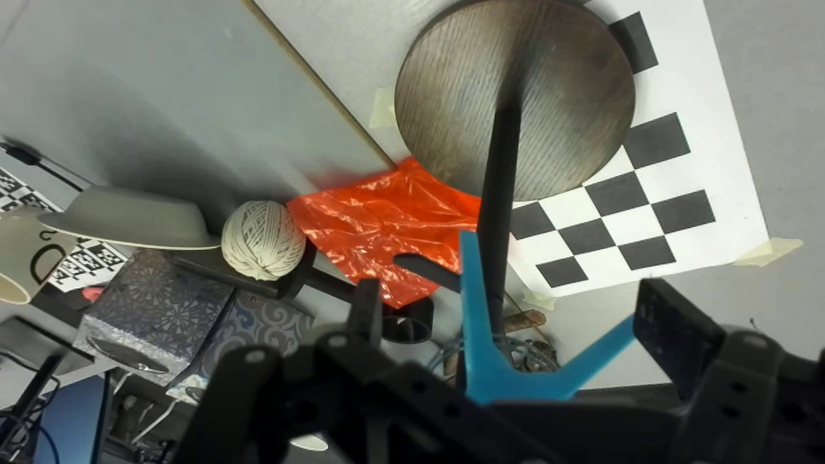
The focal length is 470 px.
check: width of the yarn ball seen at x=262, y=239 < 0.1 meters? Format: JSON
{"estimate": true}
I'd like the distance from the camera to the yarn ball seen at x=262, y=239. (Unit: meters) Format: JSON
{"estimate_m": 0.44}
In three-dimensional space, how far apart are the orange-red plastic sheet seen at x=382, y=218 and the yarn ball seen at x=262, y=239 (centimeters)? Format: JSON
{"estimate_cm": 11}
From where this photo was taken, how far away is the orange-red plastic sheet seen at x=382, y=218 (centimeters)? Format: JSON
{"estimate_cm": 43}
